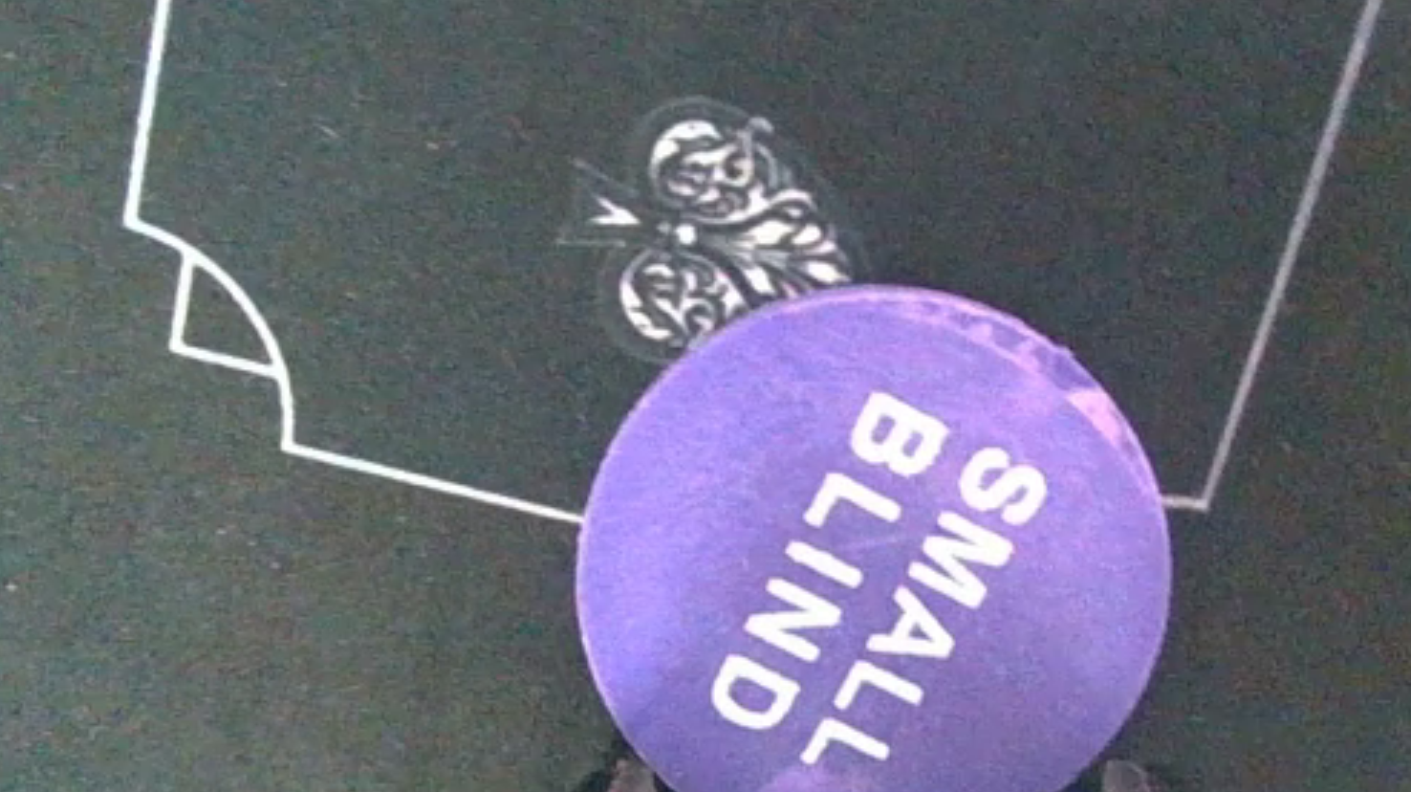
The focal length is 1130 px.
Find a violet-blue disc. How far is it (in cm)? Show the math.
Position in the image: (873, 569)
Edges: (577, 572), (1168, 572)
Size in the image = 1168 - 577 = 591 px
True size ≈ 4.6 cm
Distance from the camera = focal length × true size / size in the image = 1130 × 4.6 / 591 = 8.8 cm
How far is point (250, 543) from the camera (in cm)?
8.8
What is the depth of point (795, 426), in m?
0.084
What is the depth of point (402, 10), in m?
0.081
